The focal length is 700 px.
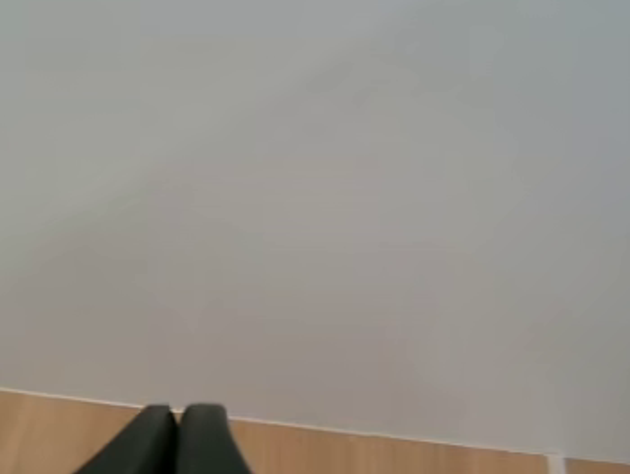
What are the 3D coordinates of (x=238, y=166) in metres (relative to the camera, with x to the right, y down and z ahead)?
(-0.041, -0.037, 0.369)

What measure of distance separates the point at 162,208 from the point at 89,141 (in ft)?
0.184

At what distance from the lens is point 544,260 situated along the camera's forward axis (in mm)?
393

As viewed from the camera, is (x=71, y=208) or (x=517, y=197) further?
(x=71, y=208)

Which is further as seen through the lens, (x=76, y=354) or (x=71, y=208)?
(x=76, y=354)

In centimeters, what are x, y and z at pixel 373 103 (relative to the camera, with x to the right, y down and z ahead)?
(2.7, -6.3, 33.6)

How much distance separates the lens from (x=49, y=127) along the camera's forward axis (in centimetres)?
36.3

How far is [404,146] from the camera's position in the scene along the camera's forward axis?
1.153 feet

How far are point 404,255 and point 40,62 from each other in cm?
21.9

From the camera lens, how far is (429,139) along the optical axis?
34.7cm

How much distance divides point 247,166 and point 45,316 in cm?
20.8

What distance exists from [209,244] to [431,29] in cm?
17.8

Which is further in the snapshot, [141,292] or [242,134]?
[141,292]

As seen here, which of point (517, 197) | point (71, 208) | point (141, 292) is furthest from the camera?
point (141, 292)

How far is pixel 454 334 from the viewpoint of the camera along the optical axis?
0.442 metres

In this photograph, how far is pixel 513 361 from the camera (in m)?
0.453

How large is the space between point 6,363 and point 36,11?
306 millimetres

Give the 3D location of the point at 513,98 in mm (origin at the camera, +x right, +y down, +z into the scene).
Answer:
(90, -63, 327)

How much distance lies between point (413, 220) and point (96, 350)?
256 millimetres

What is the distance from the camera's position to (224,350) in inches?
18.85

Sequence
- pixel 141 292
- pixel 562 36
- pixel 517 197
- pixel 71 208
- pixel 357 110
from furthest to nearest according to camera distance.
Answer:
1. pixel 141 292
2. pixel 71 208
3. pixel 517 197
4. pixel 357 110
5. pixel 562 36

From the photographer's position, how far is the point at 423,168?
14.13 inches

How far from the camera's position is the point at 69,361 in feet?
1.668
